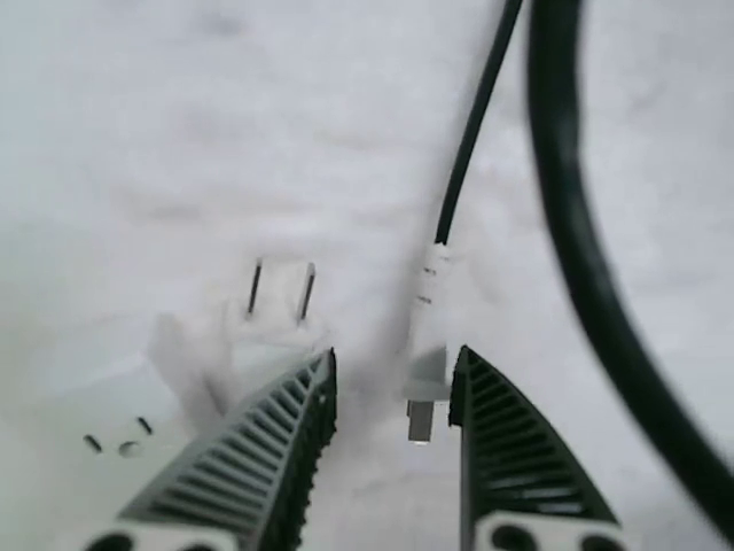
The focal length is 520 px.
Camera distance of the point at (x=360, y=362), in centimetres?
14.7 cm from the camera.
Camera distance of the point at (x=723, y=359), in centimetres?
18.5 cm from the camera.
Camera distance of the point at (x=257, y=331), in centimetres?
13.5 cm from the camera.
